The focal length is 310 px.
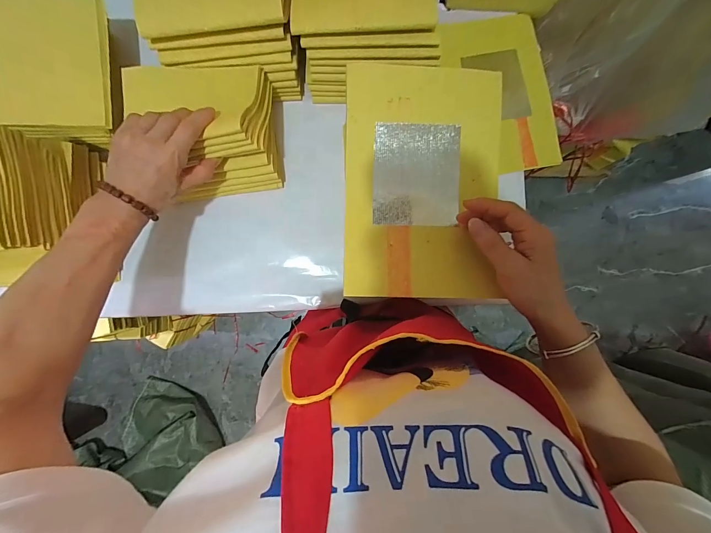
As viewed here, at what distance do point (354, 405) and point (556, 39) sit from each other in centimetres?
61.9

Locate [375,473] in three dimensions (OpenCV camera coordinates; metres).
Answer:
(0.010, 0.105, 0.158)

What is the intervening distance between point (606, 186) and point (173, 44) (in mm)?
1649

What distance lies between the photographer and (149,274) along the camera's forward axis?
0.42 meters

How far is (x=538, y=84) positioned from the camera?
459 millimetres

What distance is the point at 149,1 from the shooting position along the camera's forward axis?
0.33 metres

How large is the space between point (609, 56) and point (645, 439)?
1.774ft

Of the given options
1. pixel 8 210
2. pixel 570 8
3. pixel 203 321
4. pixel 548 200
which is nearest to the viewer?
pixel 8 210

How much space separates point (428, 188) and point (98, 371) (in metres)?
1.55

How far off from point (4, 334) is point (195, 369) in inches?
47.04

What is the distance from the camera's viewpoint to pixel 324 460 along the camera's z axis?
15.5cm

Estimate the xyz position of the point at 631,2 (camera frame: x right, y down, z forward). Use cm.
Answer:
(39.2, -37.5, 44.1)

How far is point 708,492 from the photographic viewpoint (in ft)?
1.86

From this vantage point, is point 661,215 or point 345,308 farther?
point 661,215

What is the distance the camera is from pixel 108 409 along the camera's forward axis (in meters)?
1.26

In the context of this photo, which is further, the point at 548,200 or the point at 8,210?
the point at 548,200

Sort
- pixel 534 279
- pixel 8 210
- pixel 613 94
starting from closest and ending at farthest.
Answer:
pixel 534 279 < pixel 8 210 < pixel 613 94

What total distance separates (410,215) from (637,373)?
52.01 inches

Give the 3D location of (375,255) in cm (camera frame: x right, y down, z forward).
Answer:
(2.0, -1.1, 30.5)

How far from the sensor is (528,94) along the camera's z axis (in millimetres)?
462

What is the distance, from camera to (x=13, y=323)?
228 mm

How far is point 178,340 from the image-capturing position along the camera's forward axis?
1067mm
